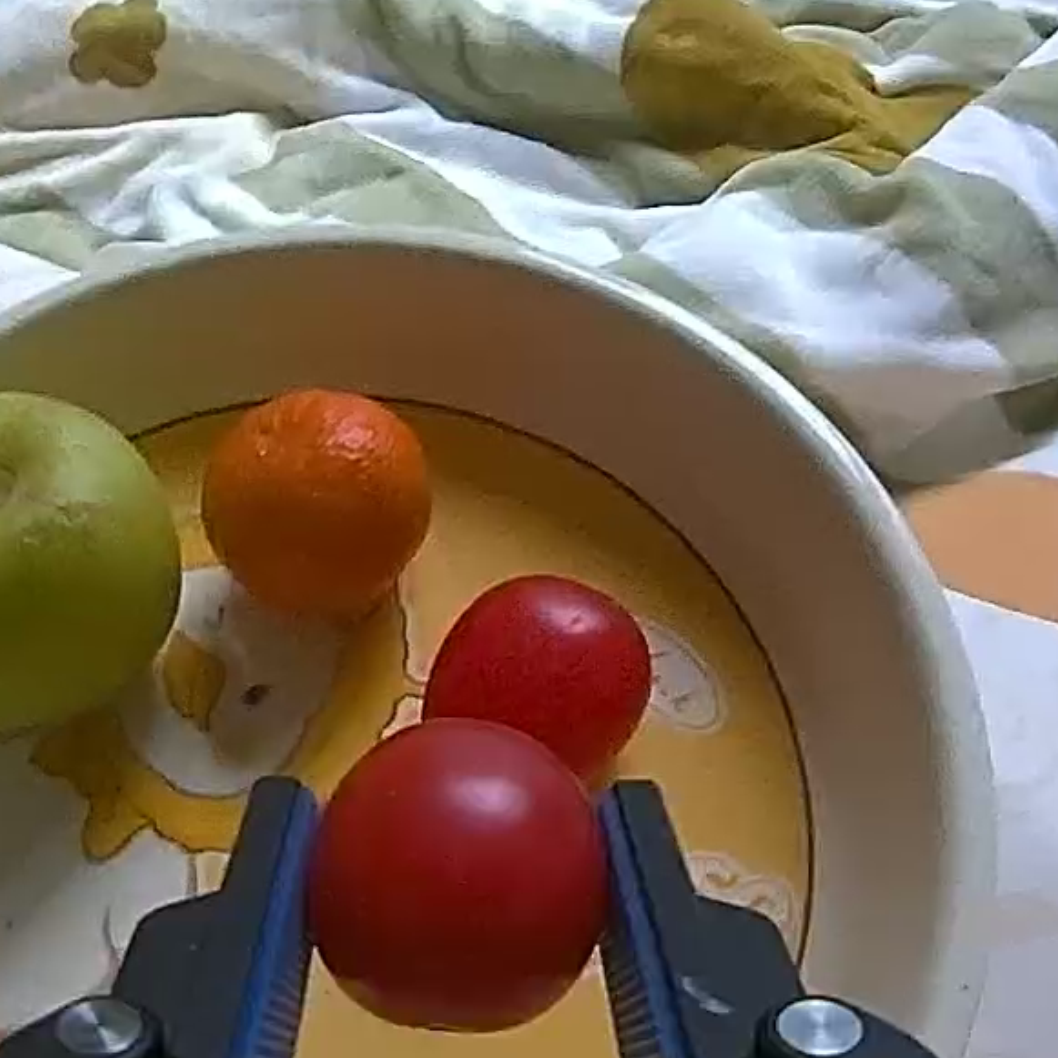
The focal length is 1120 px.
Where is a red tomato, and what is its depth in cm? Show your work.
Position in the image: (539, 669)
Opposite edges: (451, 627), (648, 710)
Size in the image = sqrt((648 - 451)^2 + (710 - 627)^2) = 214 px
True size ≈ 2.9 cm
Distance from the camera = focal length * true size / size in the image = 1120 * 2.9 / 214 = 15.2 cm
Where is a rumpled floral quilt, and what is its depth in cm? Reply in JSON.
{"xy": [625, 19], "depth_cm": 52.6}
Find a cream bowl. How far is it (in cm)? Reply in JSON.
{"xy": [880, 565], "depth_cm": 14.8}
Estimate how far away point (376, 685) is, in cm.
17.6
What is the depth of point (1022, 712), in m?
0.177
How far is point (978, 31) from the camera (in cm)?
55.3
